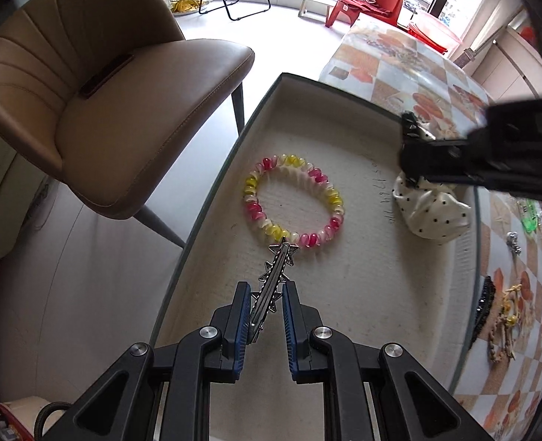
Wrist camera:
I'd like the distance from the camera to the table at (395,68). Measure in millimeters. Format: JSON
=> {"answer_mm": 250}
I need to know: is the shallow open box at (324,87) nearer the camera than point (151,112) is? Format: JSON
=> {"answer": true}
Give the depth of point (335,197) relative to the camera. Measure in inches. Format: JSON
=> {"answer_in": 6.3}
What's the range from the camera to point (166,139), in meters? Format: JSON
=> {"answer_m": 0.329}
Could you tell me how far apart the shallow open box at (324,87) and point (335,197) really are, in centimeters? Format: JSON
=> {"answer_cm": 9.7}
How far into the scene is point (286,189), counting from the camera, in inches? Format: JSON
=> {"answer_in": 6.5}
